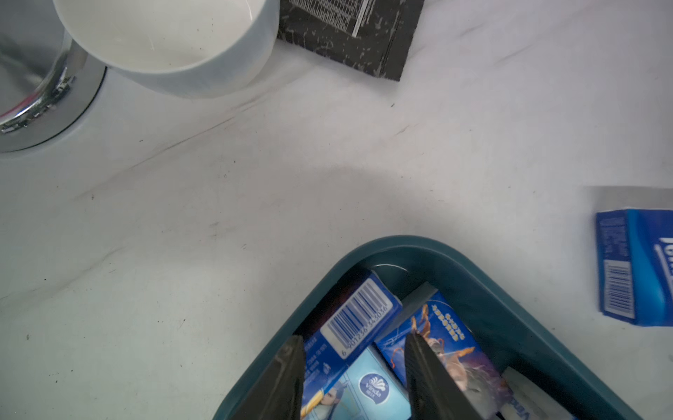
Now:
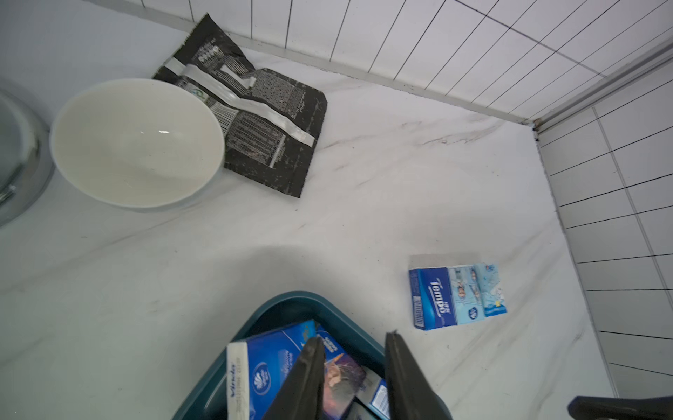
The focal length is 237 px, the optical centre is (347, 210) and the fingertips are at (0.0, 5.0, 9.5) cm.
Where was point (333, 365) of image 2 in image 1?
[455, 362]
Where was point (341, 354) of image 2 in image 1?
[471, 347]
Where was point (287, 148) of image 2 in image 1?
[380, 2]
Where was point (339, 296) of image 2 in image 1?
[461, 246]
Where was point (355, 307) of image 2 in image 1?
[487, 265]
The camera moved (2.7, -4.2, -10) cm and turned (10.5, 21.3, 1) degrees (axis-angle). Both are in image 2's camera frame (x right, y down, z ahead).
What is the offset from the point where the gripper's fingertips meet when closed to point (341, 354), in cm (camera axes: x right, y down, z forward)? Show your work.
Same point in image 1: (471, 347)
Lens distortion: small
With the camera's turn undone = (471, 347) rotated by (-10.5, -21.3, -1) degrees = (384, 389)
Parallax in x = 384 - 341 = 43 px
Pixels from centre = 384 - 347 = 37 px
Depth = (focal length * move right - pixels from centre * move ahead) / parallax = (237 * 2.7 - 37 * (-10)) / 43 = (639.9 - (-370)) / 43 = 1009.9 / 43 = 23.5 cm
Right of the camera ≈ -0.7 cm
Down from the camera ≈ 13.4 cm
From the fingertips = (right, down, depth) - fingertips = (-0.7, 13.4, 23.5) - (0.0, 5.0, 9.5) = (-0.7, 8.4, 14.0) cm
Between the fingers? no
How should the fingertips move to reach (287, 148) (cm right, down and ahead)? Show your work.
Same point in image 1: (380, 2)
Lens distortion: small
With the camera's turn undone = (380, 2) rotated by (-10.5, -21.3, -1) degrees = (289, 66)
Parallax in y = 66 - 148 = -82 px
Pixels from centre = 66 - 210 = -144 px
Depth = (focal length * move down - pixels from centre * move ahead) / parallax = (237 * (-4.2) - (-144) * (-10)) / (-82) = (-995.4 - 1440) / (-82) = -2435.4 / (-82) = 29.7 cm
Right of the camera ≈ -7.6 cm
Down from the camera ≈ -7.3 cm
From the fingertips = (right, down, depth) - fingertips = (-7.6, -7.3, 29.7) - (0.0, 5.0, 9.5) = (-7.6, -12.3, 20.2) cm
Between the fingers? no
